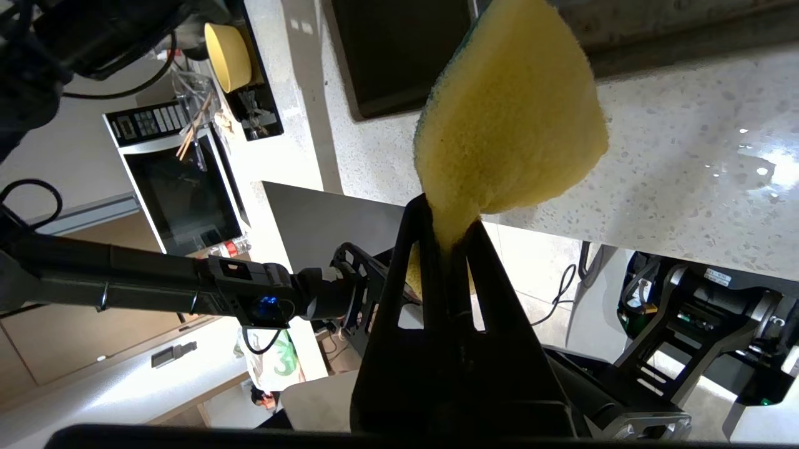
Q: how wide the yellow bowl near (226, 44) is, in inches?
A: The yellow bowl near (226, 44) is approximately 2.9 inches in width.
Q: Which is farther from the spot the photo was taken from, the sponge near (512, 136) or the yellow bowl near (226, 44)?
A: Between the sponge near (512, 136) and the yellow bowl near (226, 44), the object deeper in the scene is the yellow bowl.
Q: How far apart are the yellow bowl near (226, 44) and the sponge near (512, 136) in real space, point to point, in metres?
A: The real-world distance between the yellow bowl near (226, 44) and the sponge near (512, 136) is approximately 0.759 metres.
